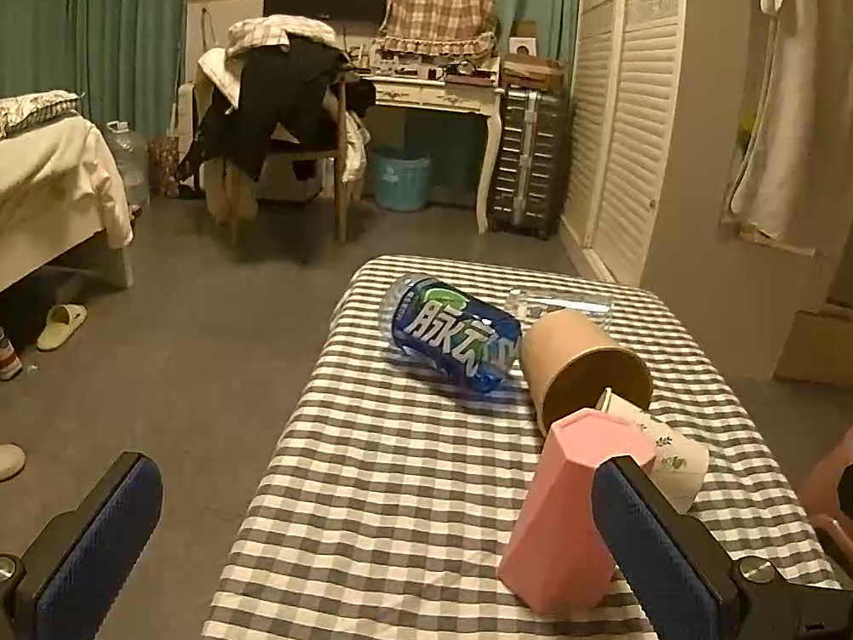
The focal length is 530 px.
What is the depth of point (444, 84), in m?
2.206
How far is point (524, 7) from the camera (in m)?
2.327
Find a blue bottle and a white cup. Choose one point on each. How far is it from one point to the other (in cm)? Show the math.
Blue bottle: at (454, 335), depth ≈ 39.3 cm
White cup: at (676, 458), depth ≈ 26.2 cm
Gap in the image plane ≈ 13.5 cm
Depth gap = 39.3 - 26.2 = 13.1 cm
Straight-line distance = √(gap in the image plane² + depth gap²) = √(13.5² + 13.1²) = 18.8 cm
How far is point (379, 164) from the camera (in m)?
2.608
